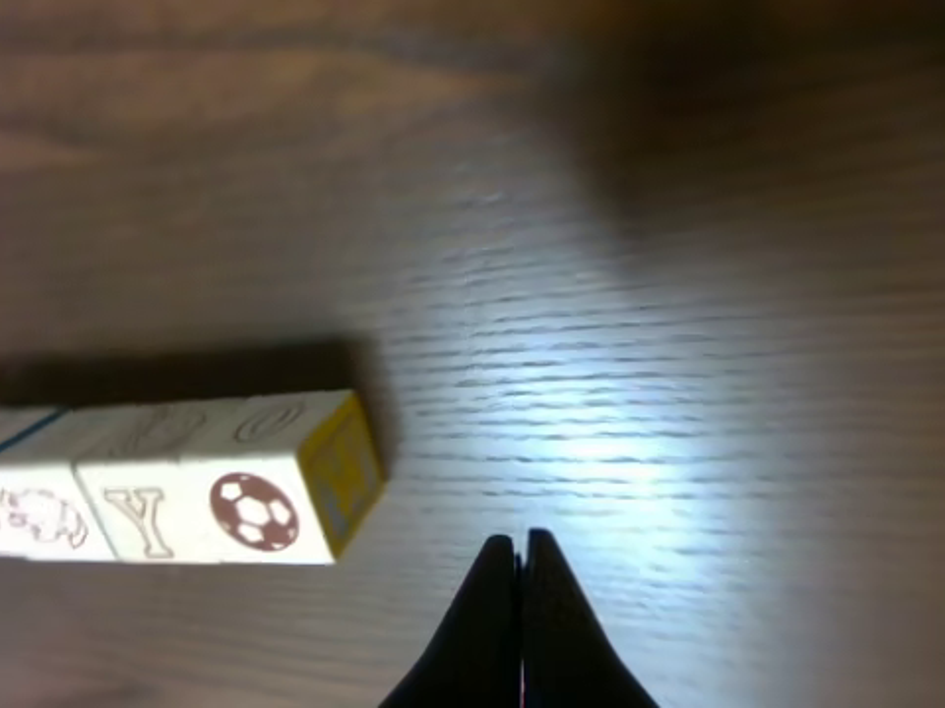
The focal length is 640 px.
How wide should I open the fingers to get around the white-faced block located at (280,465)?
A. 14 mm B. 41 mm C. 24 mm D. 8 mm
B. 41 mm
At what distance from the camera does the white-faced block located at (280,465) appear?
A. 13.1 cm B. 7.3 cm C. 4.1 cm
A. 13.1 cm
